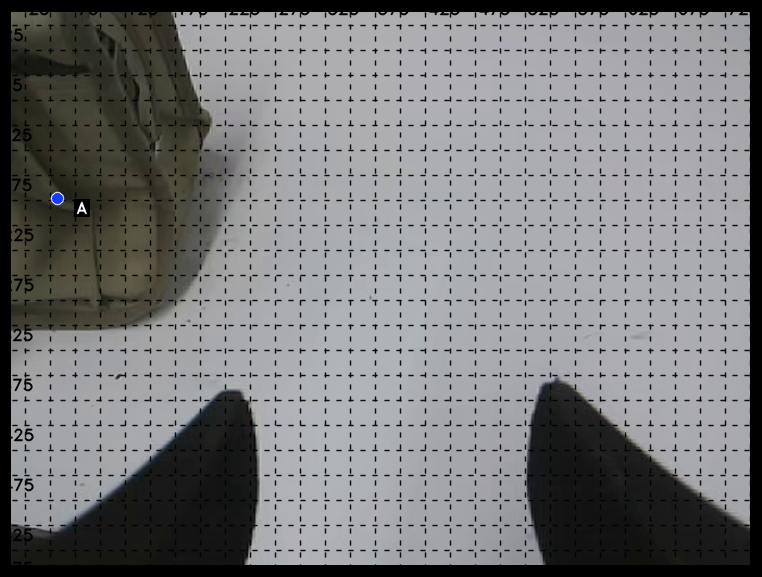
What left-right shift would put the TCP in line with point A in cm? 15.7 cm to the left.
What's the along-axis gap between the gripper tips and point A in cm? 23.0 cm.
